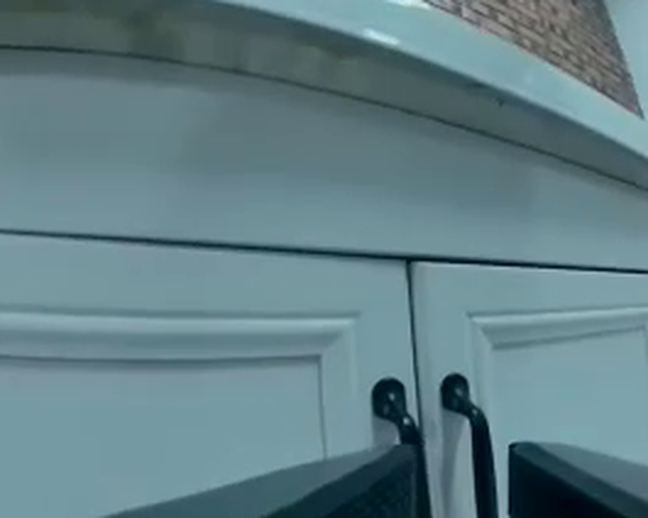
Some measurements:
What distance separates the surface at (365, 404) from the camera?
6.6 inches
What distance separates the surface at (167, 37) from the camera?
6.4 inches
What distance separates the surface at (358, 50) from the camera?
6.7 inches
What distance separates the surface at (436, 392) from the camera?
7.1 inches
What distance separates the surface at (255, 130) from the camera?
7.2 inches
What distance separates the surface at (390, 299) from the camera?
7.2 inches
